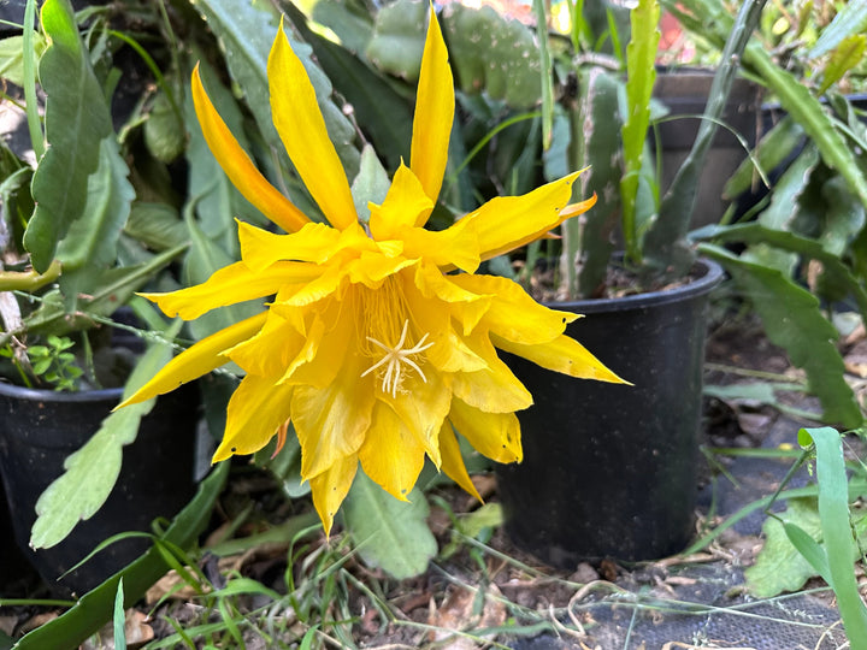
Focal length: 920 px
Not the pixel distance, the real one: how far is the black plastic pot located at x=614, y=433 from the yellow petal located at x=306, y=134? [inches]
9.1 inches
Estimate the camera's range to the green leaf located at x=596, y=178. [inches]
19.6 inches
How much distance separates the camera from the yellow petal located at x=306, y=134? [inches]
14.9 inches
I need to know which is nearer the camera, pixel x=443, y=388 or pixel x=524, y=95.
pixel x=443, y=388
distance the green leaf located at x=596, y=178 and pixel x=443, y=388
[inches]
6.9 inches
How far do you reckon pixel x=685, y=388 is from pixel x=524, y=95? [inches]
7.7 inches
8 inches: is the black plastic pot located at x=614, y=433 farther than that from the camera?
yes
